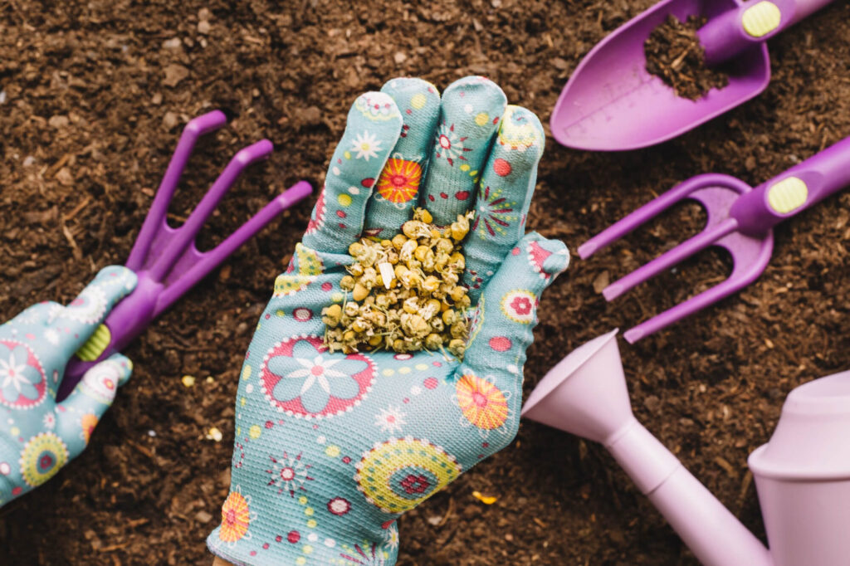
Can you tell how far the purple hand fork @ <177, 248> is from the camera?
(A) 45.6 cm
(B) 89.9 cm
A

